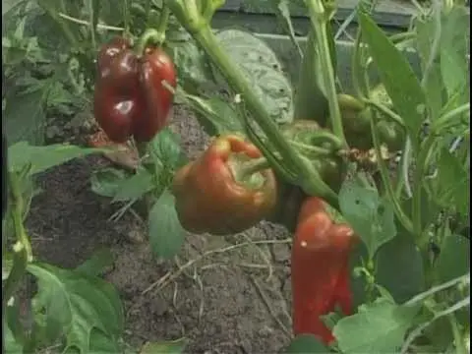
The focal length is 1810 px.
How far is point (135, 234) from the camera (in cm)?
206.2
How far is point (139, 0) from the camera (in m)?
1.99
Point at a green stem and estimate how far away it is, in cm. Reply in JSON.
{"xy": [260, 114], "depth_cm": 154.9}
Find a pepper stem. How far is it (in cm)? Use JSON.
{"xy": [248, 171], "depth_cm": 167.6}
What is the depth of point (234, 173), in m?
1.68
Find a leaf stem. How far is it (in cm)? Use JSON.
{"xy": [387, 178], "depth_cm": 148.2}
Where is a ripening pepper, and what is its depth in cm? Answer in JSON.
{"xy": [319, 269], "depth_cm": 164.5}
